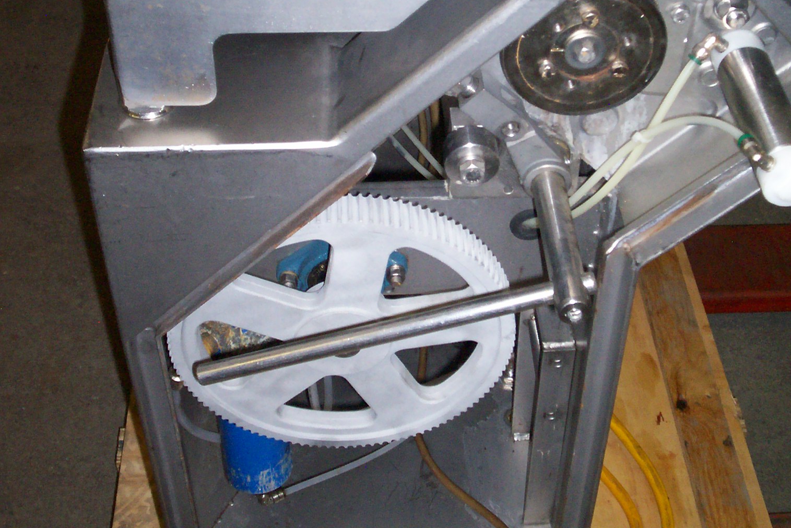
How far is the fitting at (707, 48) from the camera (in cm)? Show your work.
Edges: (689, 59), (722, 38)
Actual span ~ 2.7 cm
Apparent span = sqrt((722 - 689)**2 + (59 - 38)**2) = 39 px
Focal length ~ 1250 px
Depth = focal length * actual span / apparent span = 1250 * 2.7 / 39 = 86.5 cm
